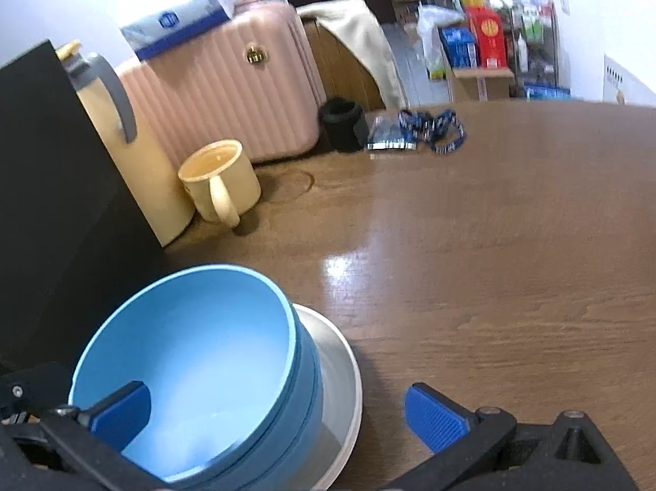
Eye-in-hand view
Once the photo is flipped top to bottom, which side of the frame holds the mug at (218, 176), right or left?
left
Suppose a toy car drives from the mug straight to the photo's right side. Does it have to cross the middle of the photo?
yes
